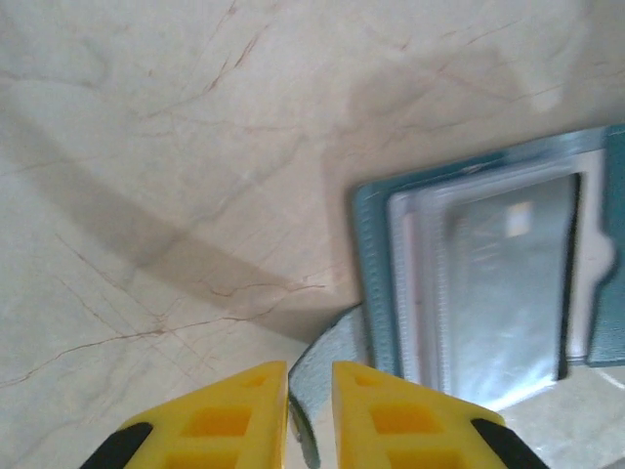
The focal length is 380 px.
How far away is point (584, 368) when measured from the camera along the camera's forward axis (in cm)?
18.5

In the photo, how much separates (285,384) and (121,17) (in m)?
0.092

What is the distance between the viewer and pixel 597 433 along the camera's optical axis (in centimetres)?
20.5

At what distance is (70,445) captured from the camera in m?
0.112

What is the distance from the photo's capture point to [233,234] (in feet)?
0.364

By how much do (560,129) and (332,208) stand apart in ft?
0.302

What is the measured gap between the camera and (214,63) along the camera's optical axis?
0.317 ft

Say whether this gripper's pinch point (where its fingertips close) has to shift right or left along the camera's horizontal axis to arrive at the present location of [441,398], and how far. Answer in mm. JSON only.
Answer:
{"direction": "right", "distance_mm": 24}

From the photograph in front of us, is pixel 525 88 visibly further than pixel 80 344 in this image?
Yes

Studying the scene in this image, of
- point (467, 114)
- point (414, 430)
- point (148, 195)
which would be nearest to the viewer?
point (414, 430)

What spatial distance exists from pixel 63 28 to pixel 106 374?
0.090 meters

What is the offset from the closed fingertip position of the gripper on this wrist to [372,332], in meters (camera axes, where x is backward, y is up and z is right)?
(-0.040, 0.002, 0.022)

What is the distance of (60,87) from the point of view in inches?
3.46

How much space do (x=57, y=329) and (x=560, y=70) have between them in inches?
7.01

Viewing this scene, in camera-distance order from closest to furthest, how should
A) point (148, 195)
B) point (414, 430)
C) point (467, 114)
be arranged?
point (414, 430) → point (148, 195) → point (467, 114)

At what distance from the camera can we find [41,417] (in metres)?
0.108

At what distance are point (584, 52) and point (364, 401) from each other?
142mm

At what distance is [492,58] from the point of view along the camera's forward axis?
12.2 centimetres

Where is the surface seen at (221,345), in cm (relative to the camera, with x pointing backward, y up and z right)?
(-11.9, -3.4, -2.7)

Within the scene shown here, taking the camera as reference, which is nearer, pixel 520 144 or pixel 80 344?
pixel 80 344

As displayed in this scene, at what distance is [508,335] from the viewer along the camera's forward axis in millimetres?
140

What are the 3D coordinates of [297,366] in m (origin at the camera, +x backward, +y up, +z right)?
(-0.129, -0.044, -0.003)

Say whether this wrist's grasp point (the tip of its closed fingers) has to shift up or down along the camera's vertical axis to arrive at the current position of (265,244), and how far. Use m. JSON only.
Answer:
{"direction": "up", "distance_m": 0.032}

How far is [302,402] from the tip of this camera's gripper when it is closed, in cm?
4.7

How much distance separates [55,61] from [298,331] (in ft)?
0.323

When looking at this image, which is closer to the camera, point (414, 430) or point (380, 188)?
point (414, 430)

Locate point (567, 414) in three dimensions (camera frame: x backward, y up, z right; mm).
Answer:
(-191, -90, 132)
